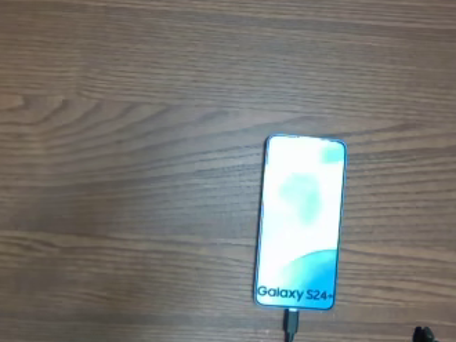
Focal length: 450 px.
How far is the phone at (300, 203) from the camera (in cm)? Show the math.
Real size ≈ 15.8 cm
Edges: (293, 308), (306, 136)
Size in pixels = √((306 - 293)² + (308 - 136)²) = 172 px
Depth = focal length · real size / size in pixels = 450 · 15.8 / 172 = 41.3 cm
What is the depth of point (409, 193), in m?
0.43
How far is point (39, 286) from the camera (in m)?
0.40
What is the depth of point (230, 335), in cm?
41.3
